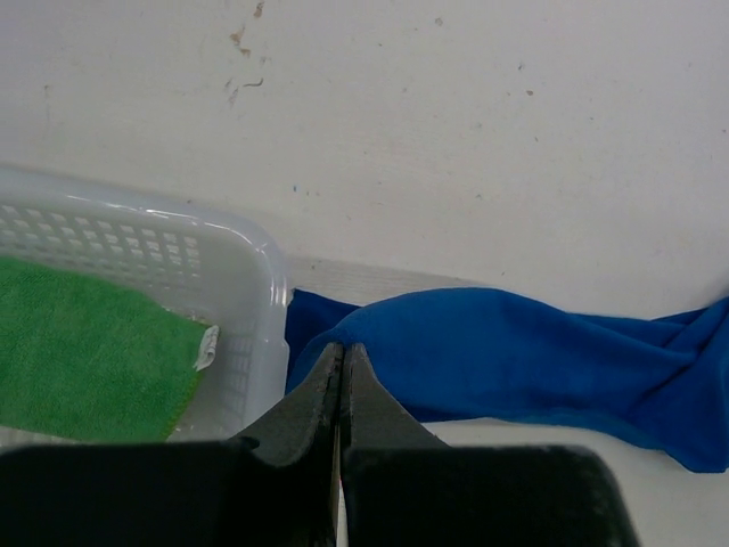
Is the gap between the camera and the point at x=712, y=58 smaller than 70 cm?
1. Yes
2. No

1

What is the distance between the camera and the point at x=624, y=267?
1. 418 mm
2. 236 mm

1

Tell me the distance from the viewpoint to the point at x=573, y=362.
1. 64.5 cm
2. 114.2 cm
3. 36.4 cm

3

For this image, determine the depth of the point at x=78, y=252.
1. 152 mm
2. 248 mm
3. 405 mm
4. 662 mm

2

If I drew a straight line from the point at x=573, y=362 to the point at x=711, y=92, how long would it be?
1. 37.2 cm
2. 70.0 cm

1

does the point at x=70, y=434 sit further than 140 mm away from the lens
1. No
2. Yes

2

